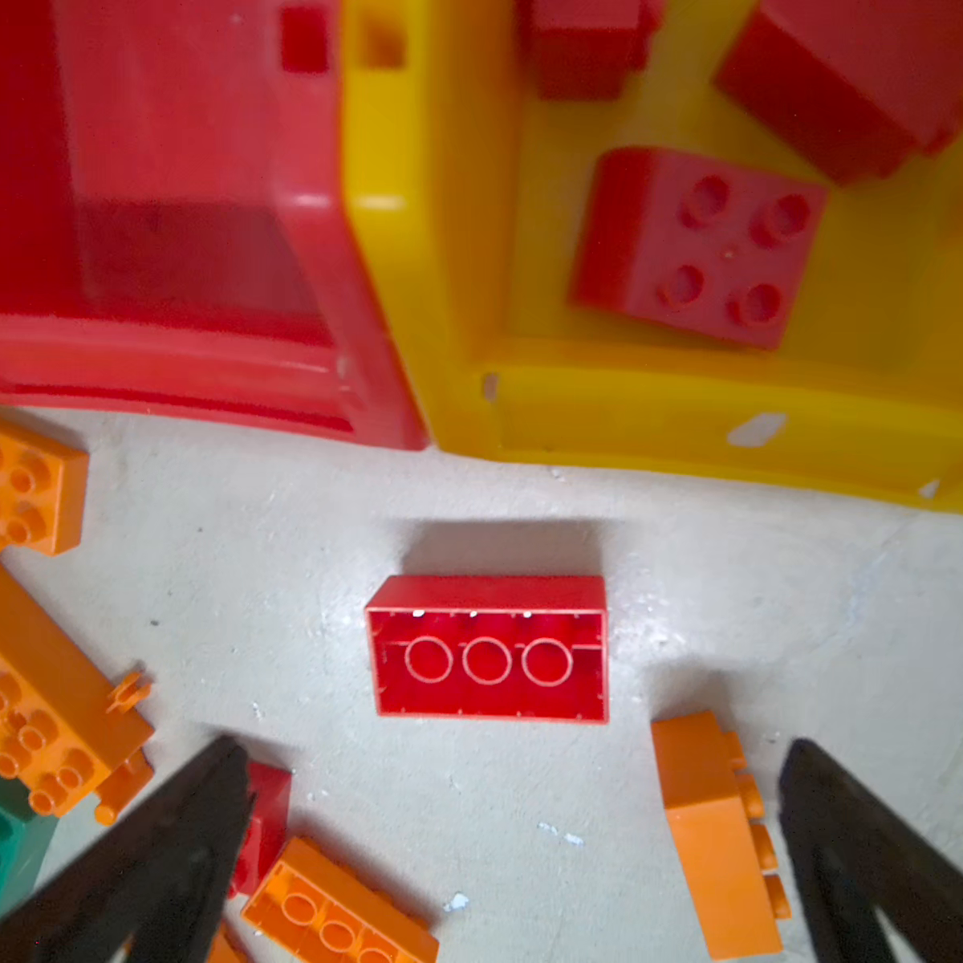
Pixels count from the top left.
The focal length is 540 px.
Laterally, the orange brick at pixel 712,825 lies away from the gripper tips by 52 mm to the right.
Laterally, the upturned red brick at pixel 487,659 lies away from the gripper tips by 6 mm to the left.
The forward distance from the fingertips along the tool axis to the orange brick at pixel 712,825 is 24 mm.
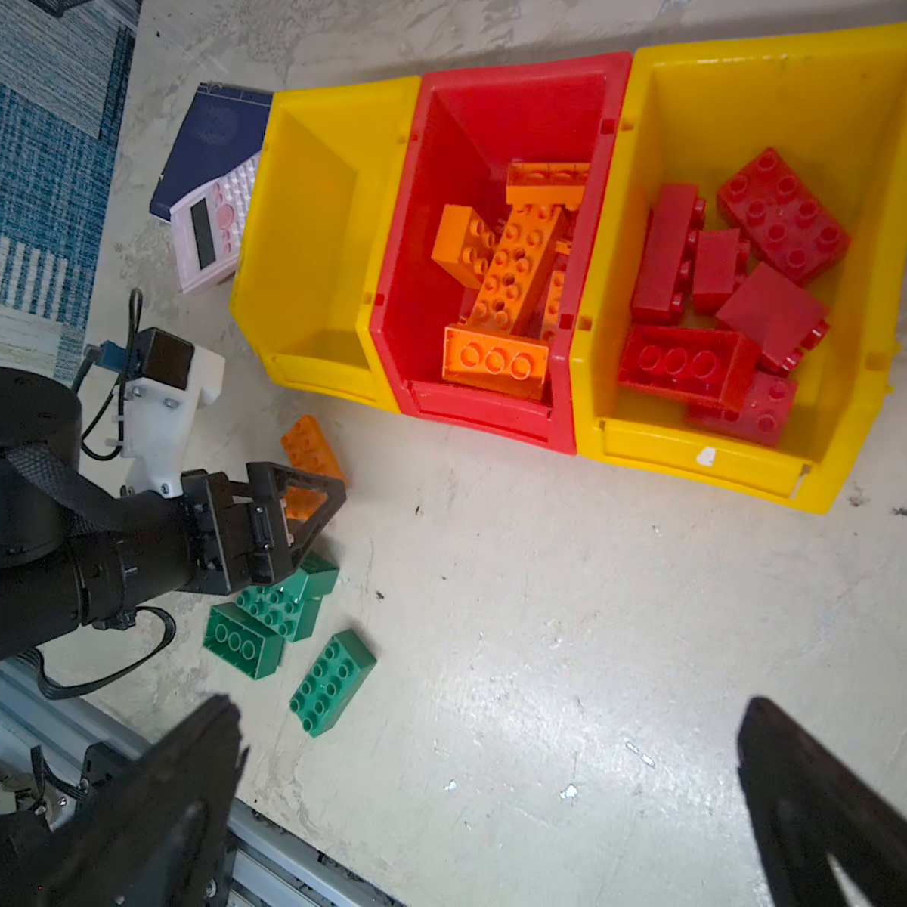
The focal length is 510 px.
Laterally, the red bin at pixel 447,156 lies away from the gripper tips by 21 mm to the left.
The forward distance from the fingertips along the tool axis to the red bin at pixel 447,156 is 285 mm.
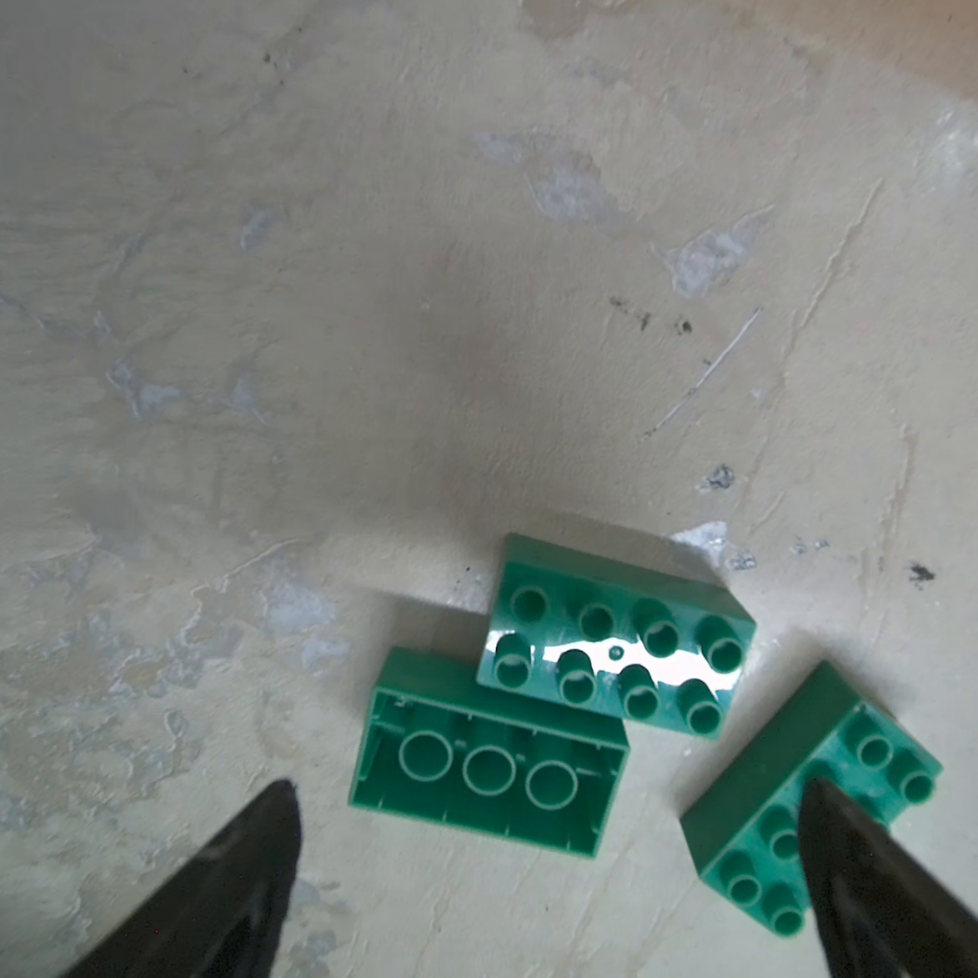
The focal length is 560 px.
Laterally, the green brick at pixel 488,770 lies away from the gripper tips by 14 mm to the left.
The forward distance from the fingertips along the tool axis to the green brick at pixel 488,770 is 36 mm.
